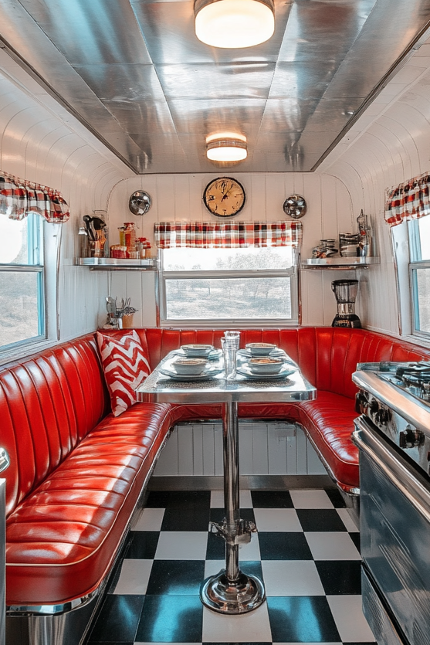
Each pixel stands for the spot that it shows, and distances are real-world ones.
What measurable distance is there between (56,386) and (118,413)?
2.69 feet

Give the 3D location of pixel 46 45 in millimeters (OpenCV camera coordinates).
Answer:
(-696, -1148, 2099)

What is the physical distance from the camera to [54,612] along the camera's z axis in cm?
177

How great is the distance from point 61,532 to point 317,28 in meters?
2.17

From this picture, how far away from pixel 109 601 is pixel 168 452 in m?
1.58

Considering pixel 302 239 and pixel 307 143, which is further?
pixel 302 239

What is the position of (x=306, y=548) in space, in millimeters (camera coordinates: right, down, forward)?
(527, 1276, 3027)

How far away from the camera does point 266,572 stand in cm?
279

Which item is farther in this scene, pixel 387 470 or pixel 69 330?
pixel 69 330

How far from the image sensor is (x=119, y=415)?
12.3 feet

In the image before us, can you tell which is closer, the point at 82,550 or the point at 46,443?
the point at 82,550

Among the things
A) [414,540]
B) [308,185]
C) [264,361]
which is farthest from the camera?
[308,185]

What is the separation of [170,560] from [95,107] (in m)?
2.55

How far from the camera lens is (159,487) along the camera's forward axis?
4.07m

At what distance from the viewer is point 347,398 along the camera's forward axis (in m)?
4.05

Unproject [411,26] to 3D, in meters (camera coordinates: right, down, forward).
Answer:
(0.78, -1.17, 1.95)

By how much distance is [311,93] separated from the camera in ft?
8.84

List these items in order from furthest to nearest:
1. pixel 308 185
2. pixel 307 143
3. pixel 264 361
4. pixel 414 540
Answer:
pixel 308 185 > pixel 307 143 > pixel 264 361 > pixel 414 540

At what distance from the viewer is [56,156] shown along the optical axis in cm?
353

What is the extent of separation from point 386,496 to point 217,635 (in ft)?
3.32

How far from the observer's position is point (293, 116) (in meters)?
3.07

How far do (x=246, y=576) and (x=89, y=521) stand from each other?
38.2 inches

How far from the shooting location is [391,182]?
3.71m
